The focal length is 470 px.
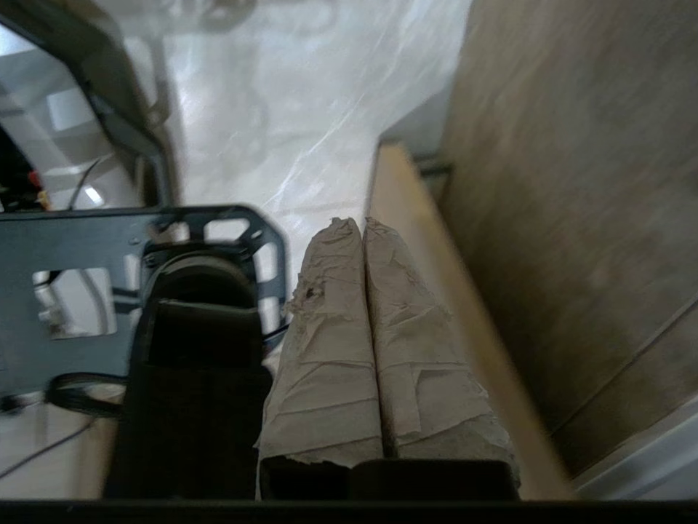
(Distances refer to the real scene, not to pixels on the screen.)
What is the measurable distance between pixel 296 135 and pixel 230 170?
136 mm

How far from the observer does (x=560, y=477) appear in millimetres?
568

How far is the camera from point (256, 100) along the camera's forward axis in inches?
29.69

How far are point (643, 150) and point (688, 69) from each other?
77 millimetres

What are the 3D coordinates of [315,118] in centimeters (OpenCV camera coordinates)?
(-6.1, -24.8, 81.1)

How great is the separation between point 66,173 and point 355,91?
1.582ft

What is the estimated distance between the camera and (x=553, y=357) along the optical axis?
2.122 feet

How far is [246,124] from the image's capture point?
0.78m

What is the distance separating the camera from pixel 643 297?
1.574 feet

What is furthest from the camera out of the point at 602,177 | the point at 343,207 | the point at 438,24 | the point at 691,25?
the point at 343,207

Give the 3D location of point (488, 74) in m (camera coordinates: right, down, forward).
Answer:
(0.212, -0.288, 0.735)

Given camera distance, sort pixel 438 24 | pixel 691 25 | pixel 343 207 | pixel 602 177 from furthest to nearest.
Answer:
pixel 343 207
pixel 438 24
pixel 602 177
pixel 691 25

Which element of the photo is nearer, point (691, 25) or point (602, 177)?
point (691, 25)

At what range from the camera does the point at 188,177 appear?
0.83m

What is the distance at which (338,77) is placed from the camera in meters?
0.76

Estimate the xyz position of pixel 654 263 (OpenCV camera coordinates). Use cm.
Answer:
(28.9, 0.1, 46.1)

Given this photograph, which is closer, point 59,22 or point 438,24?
point 59,22

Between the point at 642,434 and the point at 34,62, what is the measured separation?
0.71m

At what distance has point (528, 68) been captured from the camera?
2.054 feet

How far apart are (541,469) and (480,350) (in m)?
0.16

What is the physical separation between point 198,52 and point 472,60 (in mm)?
433

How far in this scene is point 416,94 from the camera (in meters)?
0.82
